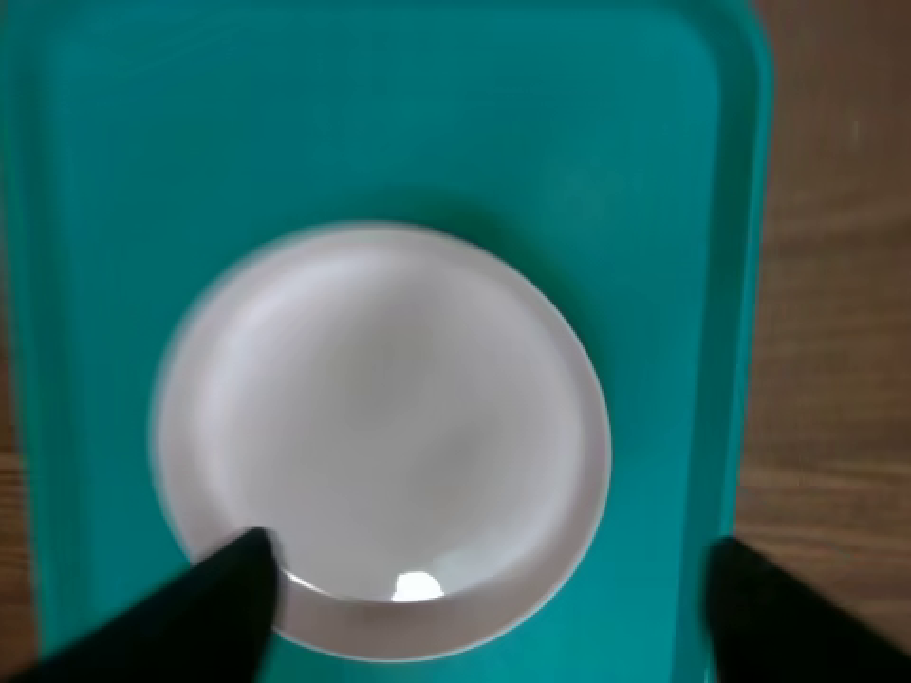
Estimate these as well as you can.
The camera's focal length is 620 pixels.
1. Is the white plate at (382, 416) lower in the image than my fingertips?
no
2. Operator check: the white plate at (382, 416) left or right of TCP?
left
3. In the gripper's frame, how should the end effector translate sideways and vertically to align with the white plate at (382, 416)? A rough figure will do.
left: 50 mm; down: 74 mm
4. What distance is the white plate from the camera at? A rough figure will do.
269 mm
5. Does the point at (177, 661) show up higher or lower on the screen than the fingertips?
lower
